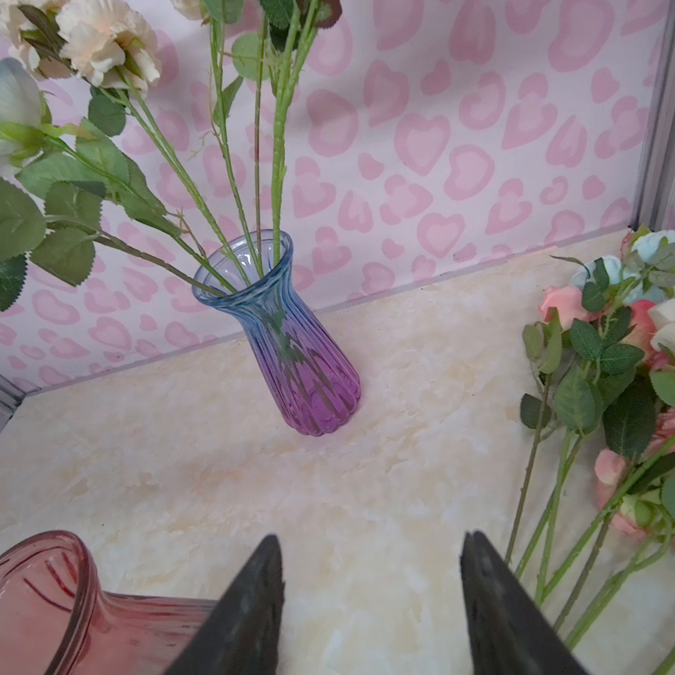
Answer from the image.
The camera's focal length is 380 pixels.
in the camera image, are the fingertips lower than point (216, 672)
no
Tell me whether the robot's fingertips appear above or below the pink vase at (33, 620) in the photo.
above
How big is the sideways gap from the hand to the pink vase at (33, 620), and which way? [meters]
0.190 m to the left
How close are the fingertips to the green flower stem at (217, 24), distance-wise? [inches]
15.7 in
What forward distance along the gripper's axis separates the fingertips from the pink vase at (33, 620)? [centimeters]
6.5 cm
